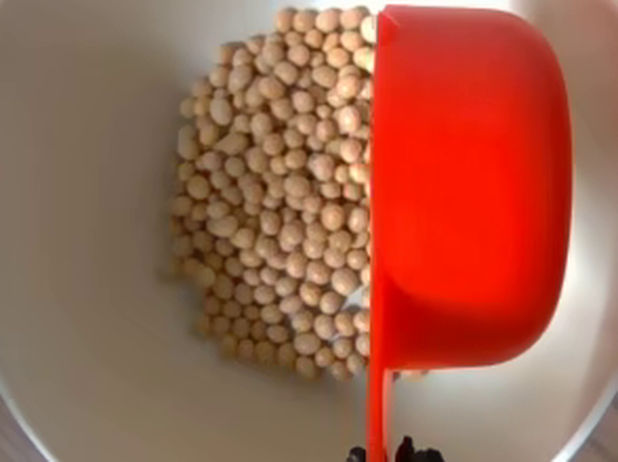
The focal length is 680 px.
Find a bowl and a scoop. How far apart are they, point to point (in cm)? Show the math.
Bowl: at (198, 442), depth ≈ 18.7 cm
Scoop: at (469, 116), depth ≈ 9.0 cm
Gap in the image plane ≈ 9.0 cm
Depth gap = 18.7 − 9.0 = 9.7 cm
Straight-line distance = √(gap in the image plane² + depth gap²) = √(9.0² + 9.7²) = 13.2 cm
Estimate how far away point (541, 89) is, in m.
0.093
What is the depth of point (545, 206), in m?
0.091
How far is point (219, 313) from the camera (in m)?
0.217
